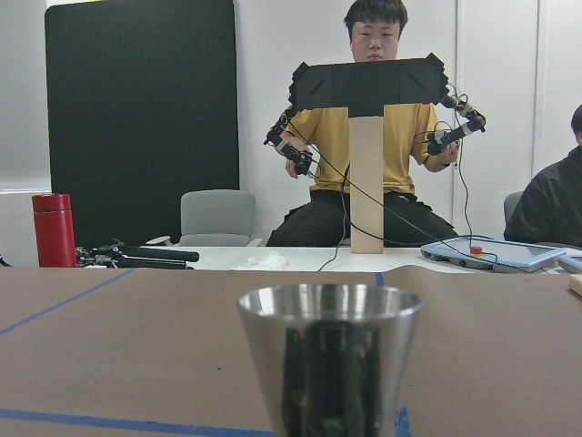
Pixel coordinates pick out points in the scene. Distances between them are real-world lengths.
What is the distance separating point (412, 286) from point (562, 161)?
131.1cm

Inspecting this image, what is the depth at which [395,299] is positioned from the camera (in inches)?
10.60

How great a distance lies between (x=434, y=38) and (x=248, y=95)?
1087mm

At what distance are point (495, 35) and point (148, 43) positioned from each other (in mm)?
1945

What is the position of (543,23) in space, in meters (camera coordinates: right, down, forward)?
(1.357, -1.064, 2.264)

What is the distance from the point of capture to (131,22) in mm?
2449

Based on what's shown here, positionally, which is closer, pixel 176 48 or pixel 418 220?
pixel 418 220

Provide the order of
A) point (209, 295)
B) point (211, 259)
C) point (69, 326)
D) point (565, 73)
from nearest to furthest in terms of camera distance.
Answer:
point (69, 326)
point (209, 295)
point (211, 259)
point (565, 73)

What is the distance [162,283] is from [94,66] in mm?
2342

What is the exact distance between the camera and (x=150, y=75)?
2462 millimetres

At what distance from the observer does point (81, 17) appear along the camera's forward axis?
248.1 centimetres

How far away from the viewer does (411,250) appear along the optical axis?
1.27 metres

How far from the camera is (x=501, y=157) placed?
238.5 cm

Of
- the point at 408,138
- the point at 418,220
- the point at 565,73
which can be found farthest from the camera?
the point at 565,73

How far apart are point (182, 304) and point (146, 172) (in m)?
2.16

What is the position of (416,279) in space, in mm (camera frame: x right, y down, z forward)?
(174, 83, 592)

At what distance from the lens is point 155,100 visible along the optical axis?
247.2 centimetres

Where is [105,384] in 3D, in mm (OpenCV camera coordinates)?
(-148, 130, 336)

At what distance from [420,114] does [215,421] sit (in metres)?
1.58

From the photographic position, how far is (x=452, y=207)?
2.45 m

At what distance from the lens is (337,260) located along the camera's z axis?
45.96 inches

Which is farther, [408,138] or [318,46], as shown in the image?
[318,46]

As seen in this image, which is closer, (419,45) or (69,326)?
(69,326)
